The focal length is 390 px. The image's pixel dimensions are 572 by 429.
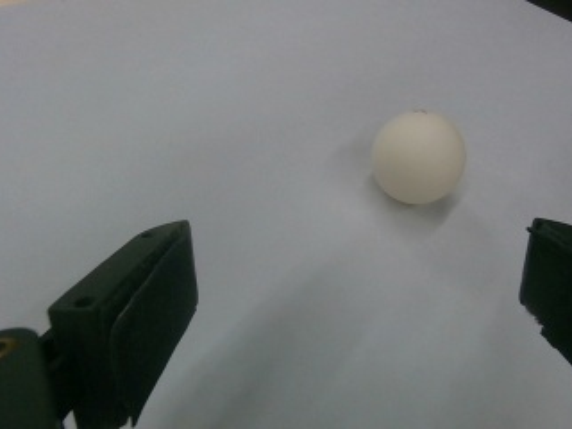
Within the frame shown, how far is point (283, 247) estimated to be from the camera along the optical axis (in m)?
0.157

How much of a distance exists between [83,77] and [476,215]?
208mm

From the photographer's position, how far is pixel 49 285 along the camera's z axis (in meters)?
0.143

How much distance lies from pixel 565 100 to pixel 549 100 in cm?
1.2

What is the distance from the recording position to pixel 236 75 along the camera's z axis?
220 millimetres

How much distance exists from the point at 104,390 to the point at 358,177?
0.462 feet

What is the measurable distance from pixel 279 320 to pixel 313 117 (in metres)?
0.112

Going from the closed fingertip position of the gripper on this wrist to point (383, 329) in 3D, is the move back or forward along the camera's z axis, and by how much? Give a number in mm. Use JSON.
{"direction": "forward", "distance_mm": 28}

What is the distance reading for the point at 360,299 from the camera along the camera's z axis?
14.6 centimetres

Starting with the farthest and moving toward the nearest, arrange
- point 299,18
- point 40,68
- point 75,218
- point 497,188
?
1. point 299,18
2. point 40,68
3. point 497,188
4. point 75,218

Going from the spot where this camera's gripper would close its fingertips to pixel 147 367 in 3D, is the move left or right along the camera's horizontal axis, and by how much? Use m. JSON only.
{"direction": "left", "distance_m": 0.045}

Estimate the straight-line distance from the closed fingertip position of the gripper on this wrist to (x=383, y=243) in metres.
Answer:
0.054

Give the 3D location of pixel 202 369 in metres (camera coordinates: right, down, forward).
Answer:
(-0.027, 0.051, 0.129)

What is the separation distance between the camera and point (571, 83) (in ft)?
0.809

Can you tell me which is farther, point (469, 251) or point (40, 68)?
point (40, 68)

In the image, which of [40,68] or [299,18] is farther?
[299,18]

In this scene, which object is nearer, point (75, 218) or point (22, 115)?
point (75, 218)

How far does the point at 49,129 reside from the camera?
0.610 feet

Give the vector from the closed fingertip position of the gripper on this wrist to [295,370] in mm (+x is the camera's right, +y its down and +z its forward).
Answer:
(-16, 45, 18)

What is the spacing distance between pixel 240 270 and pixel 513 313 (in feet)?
0.358

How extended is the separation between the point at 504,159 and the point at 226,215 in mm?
148

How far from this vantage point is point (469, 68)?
24.5cm

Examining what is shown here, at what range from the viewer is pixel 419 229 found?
0.167 meters

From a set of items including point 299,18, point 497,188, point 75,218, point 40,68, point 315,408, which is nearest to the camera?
point 315,408

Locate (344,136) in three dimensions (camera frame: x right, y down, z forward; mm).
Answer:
(30, -40, 198)

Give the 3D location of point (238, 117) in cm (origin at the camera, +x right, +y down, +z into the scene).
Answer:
(-2.4, -5.0, 20.0)

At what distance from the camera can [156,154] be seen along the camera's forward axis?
0.596 ft
